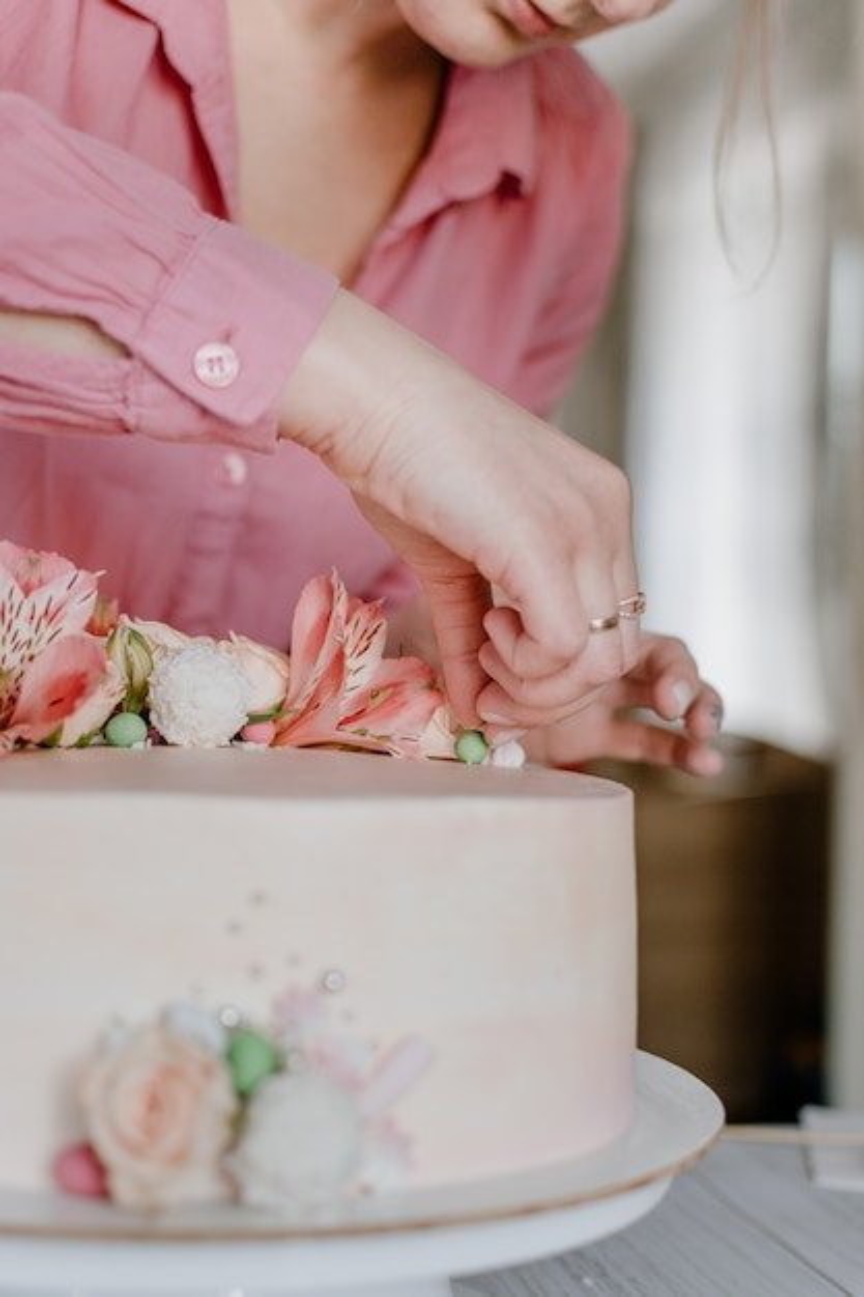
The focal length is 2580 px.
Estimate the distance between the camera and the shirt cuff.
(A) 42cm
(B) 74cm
B
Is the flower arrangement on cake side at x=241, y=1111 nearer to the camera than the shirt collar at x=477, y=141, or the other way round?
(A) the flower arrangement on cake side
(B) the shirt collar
A
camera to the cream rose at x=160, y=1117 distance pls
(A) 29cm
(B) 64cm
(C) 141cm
B
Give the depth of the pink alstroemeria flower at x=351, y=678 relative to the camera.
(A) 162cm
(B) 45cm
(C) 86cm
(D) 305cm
C
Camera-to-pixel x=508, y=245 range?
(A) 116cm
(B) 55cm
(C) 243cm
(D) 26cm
A
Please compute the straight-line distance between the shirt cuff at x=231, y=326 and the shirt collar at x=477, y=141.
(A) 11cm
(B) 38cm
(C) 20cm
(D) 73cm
B
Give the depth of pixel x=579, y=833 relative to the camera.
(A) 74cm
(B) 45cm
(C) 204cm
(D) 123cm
A
